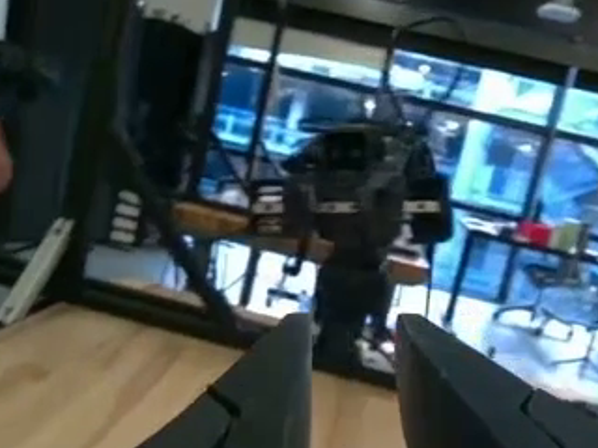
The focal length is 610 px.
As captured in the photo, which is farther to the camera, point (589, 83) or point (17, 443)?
point (589, 83)

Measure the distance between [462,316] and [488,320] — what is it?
0.20 meters

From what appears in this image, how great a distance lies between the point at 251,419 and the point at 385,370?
0.70m

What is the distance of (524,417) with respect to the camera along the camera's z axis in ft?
0.23

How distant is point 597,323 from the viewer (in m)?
3.96

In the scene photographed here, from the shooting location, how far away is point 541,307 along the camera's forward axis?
4.00m

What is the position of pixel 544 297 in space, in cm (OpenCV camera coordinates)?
(162.8, 49.0, 399.1)

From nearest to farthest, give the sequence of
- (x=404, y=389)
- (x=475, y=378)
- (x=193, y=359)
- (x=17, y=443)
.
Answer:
(x=475, y=378)
(x=404, y=389)
(x=17, y=443)
(x=193, y=359)

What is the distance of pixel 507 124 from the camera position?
13.366 ft

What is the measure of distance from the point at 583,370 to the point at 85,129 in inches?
133.82

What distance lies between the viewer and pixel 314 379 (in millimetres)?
720

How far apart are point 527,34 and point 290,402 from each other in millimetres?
4470

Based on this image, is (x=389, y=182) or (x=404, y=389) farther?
(x=389, y=182)

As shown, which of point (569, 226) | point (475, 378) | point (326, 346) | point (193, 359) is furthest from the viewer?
point (569, 226)

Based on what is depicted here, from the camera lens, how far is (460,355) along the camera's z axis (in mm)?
88

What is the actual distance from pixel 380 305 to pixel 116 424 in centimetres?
34.4

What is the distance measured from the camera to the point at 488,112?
4096 millimetres

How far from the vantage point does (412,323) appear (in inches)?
4.07

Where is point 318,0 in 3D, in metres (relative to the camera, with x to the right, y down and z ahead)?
(0.135, -1.516, 4.193)

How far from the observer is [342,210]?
55.8cm

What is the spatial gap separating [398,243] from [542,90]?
391.8 centimetres

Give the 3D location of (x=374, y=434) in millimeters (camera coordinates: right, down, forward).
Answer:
(77, 214, 611)

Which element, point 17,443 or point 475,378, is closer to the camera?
point 475,378
